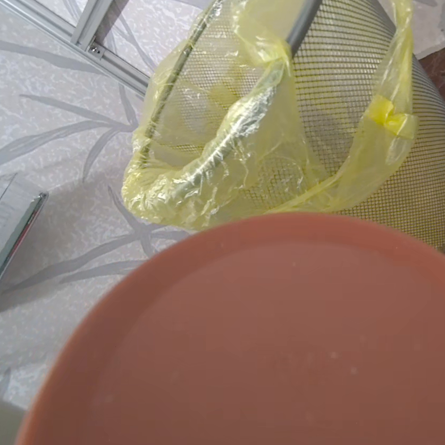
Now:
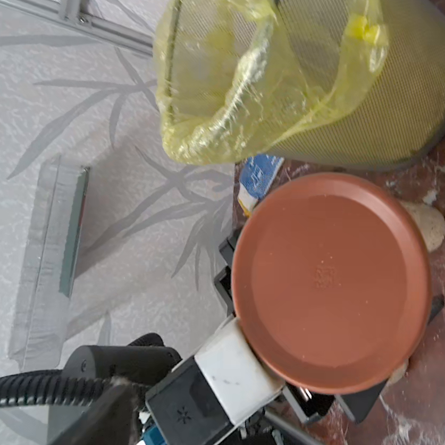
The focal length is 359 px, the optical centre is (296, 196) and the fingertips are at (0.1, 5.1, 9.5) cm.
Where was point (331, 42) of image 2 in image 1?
[347, 120]
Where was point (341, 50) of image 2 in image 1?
[356, 131]
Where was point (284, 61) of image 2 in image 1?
[286, 123]
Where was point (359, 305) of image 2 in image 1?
out of view
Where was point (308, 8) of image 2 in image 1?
[329, 77]
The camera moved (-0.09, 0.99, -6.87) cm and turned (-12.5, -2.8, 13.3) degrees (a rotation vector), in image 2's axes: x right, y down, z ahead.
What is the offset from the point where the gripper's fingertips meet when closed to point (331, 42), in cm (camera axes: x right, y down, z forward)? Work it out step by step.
Match in image 1: (347, 120)
Lens distortion: small, but non-square pixels can throw off triangulation
Estimated depth ~ 29.1 cm
Right of the camera ~ 2.8 cm
Down from the camera ~ -11.7 cm
From the fingertips = (right, down, depth) - fingertips = (2.8, -11.7, 29.1) - (0.1, 5.1, 9.5) = (2.7, -16.8, 19.6) cm
Is that point where the fingertips would close? no
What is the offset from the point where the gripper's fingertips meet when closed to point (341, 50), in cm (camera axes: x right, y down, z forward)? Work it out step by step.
Match in image 1: (356, 131)
Lens distortion: small, but non-square pixels can throw off triangulation
Estimated depth ~ 29.8 cm
Right of the camera ~ 3.7 cm
Down from the camera ~ -11.3 cm
From the fingertips = (right, down, depth) - fingertips = (3.7, -11.3, 29.8) - (0.1, 5.1, 9.5) = (3.6, -16.4, 20.3) cm
Is that point where the fingertips would close? no
